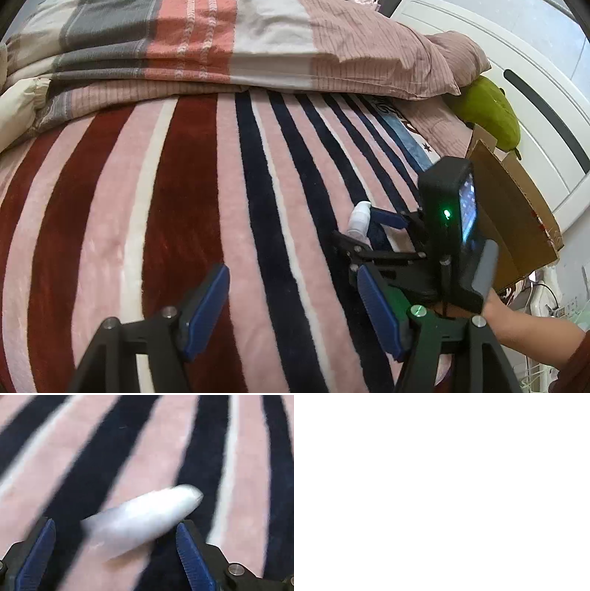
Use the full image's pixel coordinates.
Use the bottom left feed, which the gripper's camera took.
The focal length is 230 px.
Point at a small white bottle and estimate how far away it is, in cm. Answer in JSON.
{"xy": [143, 521], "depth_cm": 11.4}
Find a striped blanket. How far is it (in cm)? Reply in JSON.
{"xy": [75, 418], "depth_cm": 17.7}
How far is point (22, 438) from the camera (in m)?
0.163
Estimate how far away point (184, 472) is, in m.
0.149
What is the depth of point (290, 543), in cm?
11.4
